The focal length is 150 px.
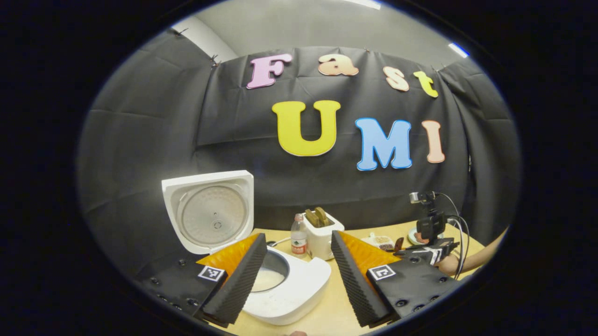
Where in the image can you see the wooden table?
(326, 312)

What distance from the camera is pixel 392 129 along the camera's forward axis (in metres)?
0.688

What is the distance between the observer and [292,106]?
713 mm

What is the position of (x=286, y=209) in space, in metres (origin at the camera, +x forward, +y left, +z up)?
(0.790, 0.064, -0.244)

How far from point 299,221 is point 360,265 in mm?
505

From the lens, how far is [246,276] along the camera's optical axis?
7.8 cm

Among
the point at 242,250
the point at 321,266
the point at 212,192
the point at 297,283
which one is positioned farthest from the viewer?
the point at 212,192

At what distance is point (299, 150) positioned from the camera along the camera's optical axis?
74.5 cm

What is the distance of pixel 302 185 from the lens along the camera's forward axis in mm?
767

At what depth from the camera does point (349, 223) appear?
0.782 m

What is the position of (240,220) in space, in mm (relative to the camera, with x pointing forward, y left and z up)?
(424, 182, -178)

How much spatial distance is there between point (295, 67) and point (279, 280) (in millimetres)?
1183

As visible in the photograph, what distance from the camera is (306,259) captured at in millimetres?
550

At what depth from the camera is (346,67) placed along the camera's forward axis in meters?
0.676

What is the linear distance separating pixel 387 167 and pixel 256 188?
0.736m

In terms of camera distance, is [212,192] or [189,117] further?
[189,117]

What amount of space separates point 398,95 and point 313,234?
0.991 metres

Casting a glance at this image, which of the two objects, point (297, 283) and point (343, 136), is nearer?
point (297, 283)
